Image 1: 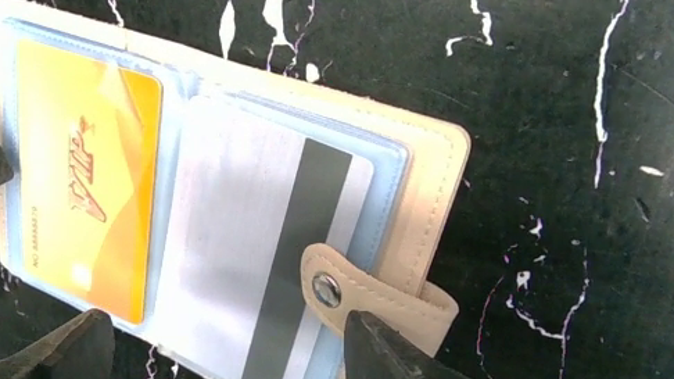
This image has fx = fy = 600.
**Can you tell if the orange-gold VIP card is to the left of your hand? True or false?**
true

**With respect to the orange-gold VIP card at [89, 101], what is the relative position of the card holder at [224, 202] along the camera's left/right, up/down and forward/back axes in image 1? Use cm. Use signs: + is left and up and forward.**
[-4.1, -3.1, -0.9]

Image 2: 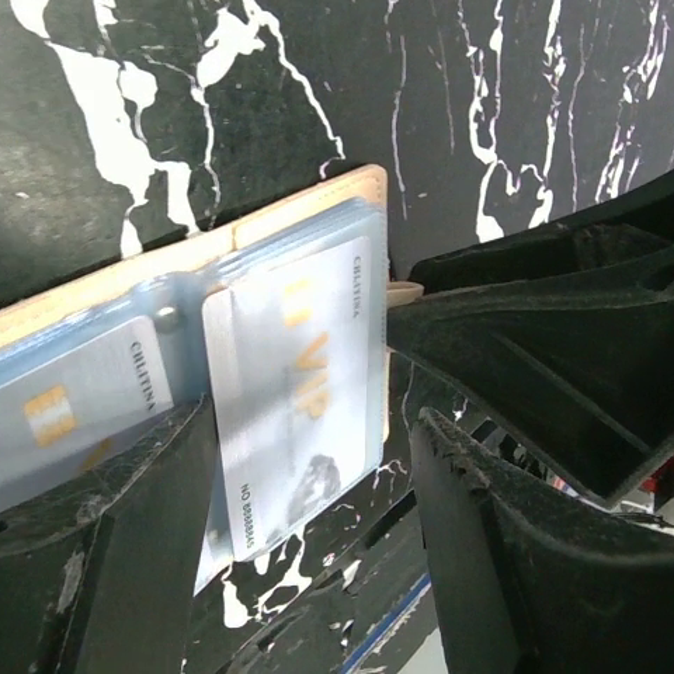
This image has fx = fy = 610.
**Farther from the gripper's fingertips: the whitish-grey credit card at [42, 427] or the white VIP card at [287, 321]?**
whitish-grey credit card

